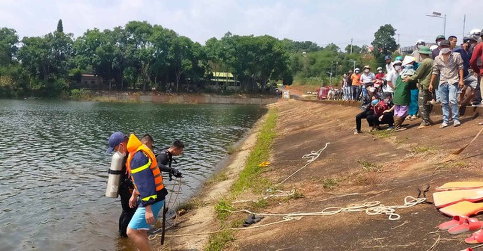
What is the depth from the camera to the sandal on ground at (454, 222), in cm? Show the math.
Edge pixels: (438, 228), (466, 216)
Actual size parallel to the image plane ≈ 39.9 cm
Apparent size = sqrt((466 - 438)^2 + (228 - 216)^2) = 30 px
Focal length ≈ 400 px
Distance = focal length * actual size / apparent size = 400 * 39.9 / 30 = 532.0 cm
